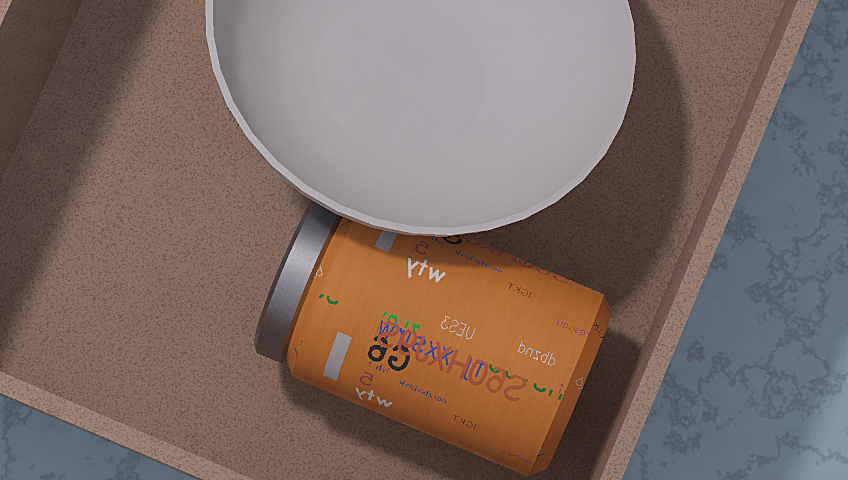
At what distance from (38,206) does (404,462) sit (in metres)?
0.20

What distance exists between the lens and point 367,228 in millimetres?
1034

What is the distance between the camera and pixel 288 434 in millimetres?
1096

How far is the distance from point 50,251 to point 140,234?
0.130 feet

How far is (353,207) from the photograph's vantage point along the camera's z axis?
1.03 meters

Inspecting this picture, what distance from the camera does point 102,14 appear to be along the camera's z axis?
1122 millimetres

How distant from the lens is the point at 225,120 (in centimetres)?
111.5

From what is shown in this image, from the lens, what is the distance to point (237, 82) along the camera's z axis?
104.0cm

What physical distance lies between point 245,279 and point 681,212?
0.19 metres

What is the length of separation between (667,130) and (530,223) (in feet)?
0.24

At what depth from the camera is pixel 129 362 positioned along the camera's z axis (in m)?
1.10

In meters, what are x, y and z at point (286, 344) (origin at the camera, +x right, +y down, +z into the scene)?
(-0.056, 0.043, 1.041)

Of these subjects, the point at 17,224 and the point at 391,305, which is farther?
the point at 17,224

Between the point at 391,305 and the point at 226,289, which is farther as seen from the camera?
the point at 226,289

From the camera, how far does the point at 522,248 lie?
1.11 metres

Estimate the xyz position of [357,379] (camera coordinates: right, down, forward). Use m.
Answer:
(-0.027, 0.057, 1.034)

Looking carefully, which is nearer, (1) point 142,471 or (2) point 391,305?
(2) point 391,305

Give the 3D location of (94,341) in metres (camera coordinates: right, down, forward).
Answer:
(-0.142, 0.044, 1.102)

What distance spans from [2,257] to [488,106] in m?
0.22

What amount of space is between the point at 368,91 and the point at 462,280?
101mm

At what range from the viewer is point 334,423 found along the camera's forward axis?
1.10 metres
